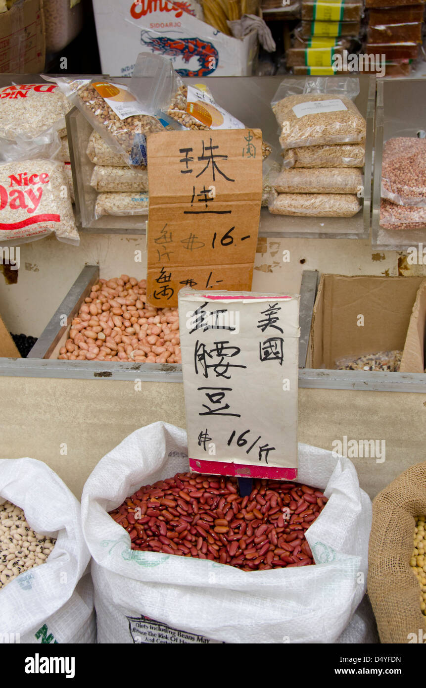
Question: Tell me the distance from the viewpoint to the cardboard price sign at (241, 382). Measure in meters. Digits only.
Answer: 1.352

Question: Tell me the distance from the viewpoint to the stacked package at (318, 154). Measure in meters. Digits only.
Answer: 1.646

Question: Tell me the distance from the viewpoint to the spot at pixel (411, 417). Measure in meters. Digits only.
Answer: 1.455

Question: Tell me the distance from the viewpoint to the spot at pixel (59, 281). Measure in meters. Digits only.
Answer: 1.900

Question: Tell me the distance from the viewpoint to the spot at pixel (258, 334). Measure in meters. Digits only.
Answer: 1.314

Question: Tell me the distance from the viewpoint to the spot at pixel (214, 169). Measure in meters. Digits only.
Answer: 1.559

